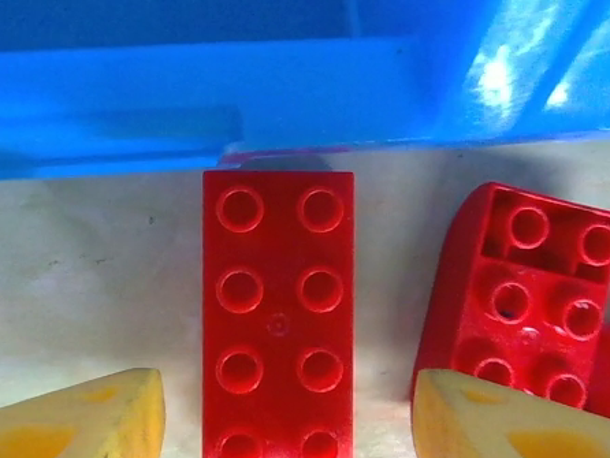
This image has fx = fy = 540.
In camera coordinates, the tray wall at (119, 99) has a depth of 71 millimeters.
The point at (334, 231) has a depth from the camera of 111 millimeters.
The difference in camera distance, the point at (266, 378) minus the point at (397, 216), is -21 millimeters.
